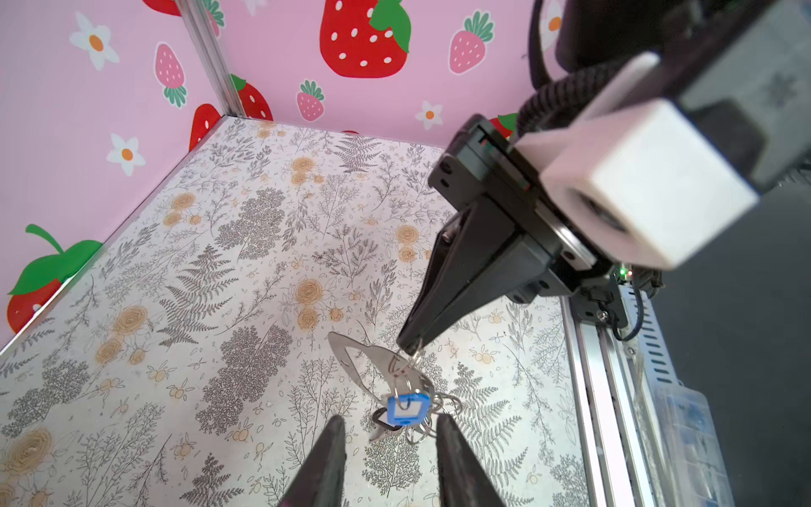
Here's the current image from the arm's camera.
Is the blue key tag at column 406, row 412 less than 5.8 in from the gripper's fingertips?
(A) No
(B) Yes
(B)
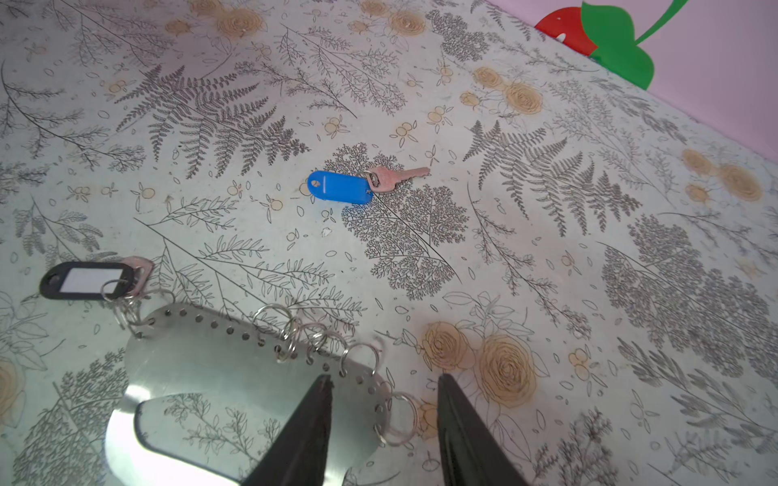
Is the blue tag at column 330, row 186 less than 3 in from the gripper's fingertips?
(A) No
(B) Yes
(A)
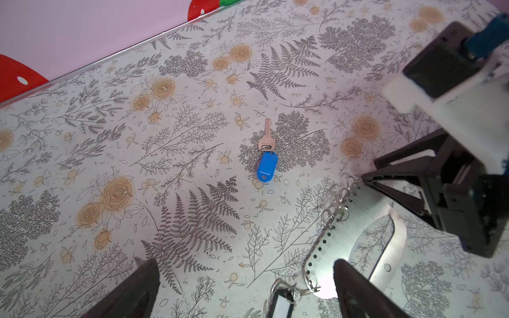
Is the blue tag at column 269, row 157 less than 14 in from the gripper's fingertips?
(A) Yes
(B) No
(A)
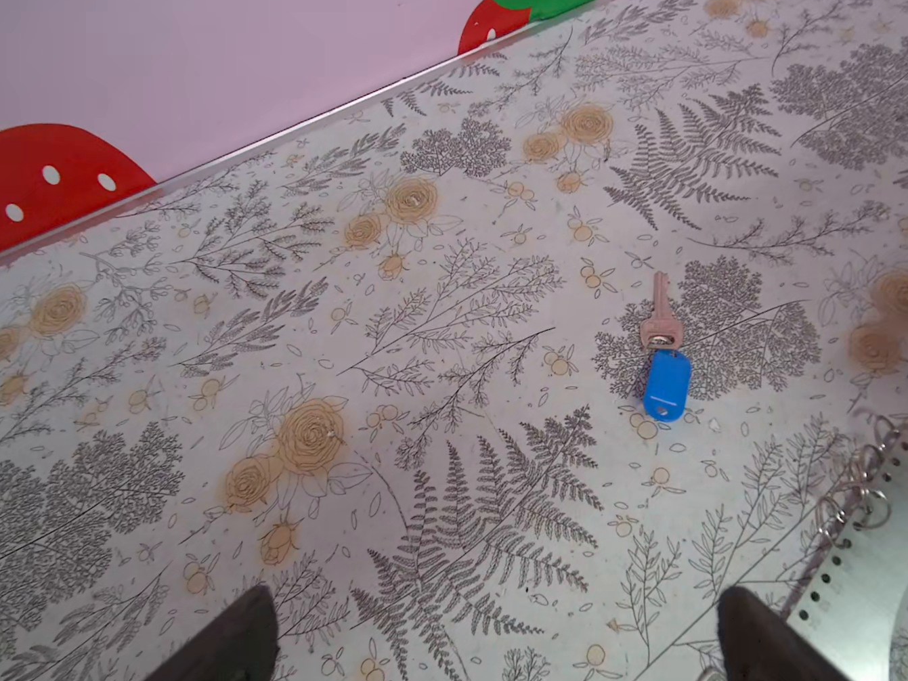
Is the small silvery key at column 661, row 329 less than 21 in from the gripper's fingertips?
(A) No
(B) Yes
(B)
